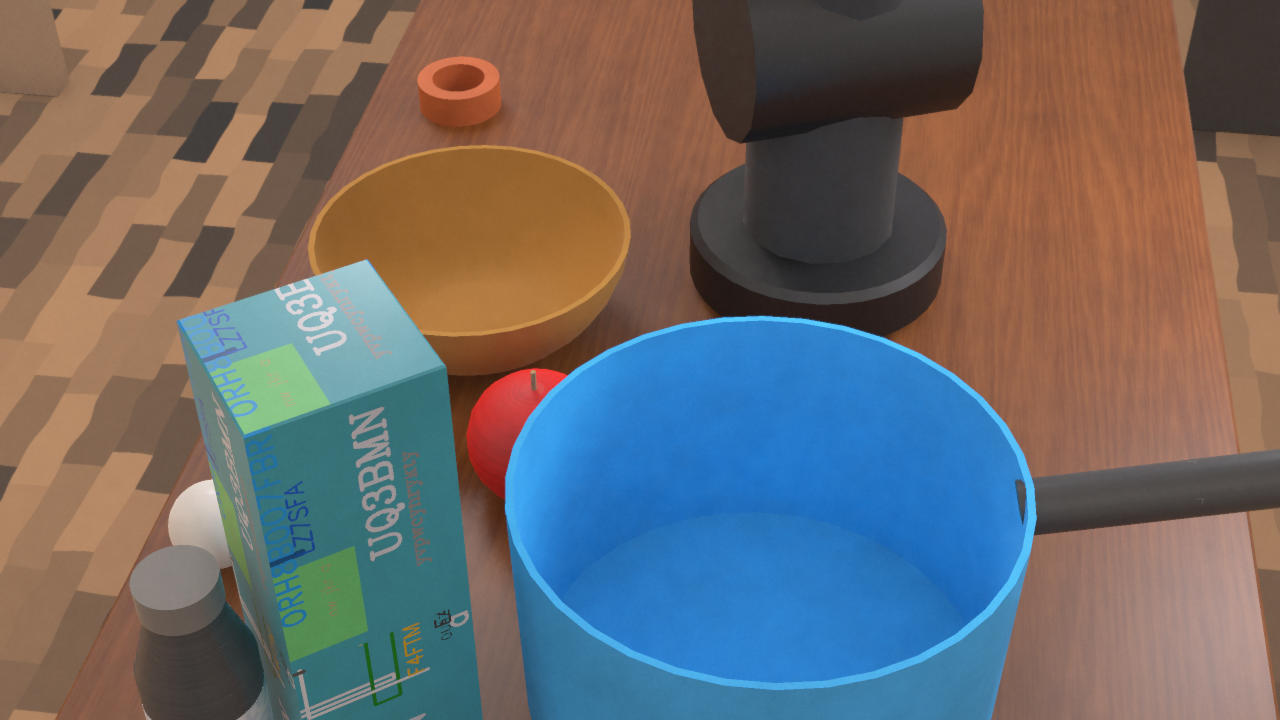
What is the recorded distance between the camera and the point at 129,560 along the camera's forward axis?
1994 millimetres

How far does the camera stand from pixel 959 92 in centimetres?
84.7

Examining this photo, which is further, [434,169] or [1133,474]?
[434,169]

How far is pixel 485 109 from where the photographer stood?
1070mm

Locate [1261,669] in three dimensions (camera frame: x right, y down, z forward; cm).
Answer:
(26.2, 13.1, 74.5)

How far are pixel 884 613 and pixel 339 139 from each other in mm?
2014

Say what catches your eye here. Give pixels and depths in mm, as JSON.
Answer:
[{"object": "bowl", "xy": [482, 249], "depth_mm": 957}, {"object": "bottle", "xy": [193, 642], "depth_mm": 602}]

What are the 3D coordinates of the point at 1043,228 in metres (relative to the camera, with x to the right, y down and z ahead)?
(0.225, -0.073, 0.986)

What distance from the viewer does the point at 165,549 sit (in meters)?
0.61

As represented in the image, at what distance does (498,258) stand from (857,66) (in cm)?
23.9

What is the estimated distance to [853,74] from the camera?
0.82 metres

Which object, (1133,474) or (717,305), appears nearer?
(1133,474)

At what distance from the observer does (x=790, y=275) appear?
898mm

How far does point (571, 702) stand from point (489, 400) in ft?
0.61

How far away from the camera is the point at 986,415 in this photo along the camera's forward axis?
0.70 meters

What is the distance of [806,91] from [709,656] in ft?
0.86

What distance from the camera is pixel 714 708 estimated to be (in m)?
0.60

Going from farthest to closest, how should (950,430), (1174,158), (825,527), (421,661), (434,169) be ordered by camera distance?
(1174,158)
(434,169)
(825,527)
(950,430)
(421,661)
